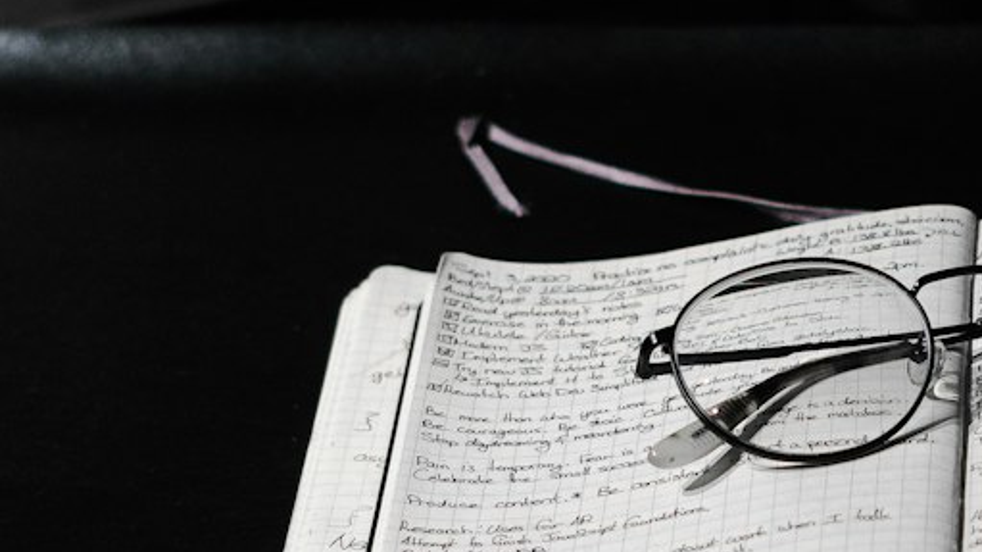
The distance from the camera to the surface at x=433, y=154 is 41.6 inches.
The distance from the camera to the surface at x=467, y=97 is 42.5 inches.
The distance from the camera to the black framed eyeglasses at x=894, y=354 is 36.4 inches.
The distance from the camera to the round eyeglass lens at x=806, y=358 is 36.4 inches.
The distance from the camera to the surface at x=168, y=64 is 43.0 inches.
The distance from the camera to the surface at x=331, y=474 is 36.8 inches.
